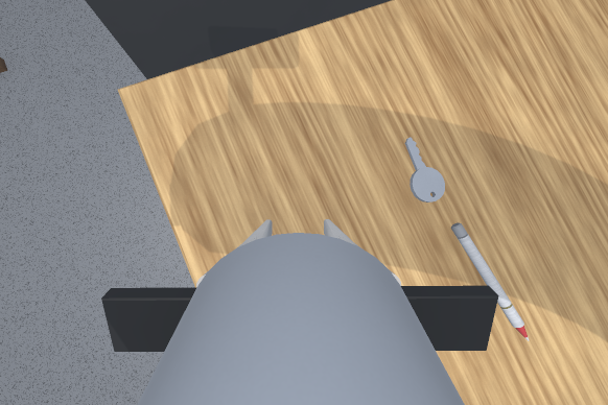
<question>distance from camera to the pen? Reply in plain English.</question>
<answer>The depth is 0.197 m.</answer>
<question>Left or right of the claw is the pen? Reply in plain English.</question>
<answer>The answer is right.</answer>
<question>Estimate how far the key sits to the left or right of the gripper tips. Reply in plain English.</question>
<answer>Should be 0.094 m right.</answer>
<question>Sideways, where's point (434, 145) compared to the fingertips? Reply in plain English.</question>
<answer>0.106 m right, more or less.</answer>
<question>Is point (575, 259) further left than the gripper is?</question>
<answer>no</answer>
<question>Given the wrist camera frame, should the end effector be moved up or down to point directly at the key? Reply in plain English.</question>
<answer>Up.</answer>
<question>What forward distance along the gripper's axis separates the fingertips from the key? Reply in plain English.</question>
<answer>Approx. 0.051 m.</answer>
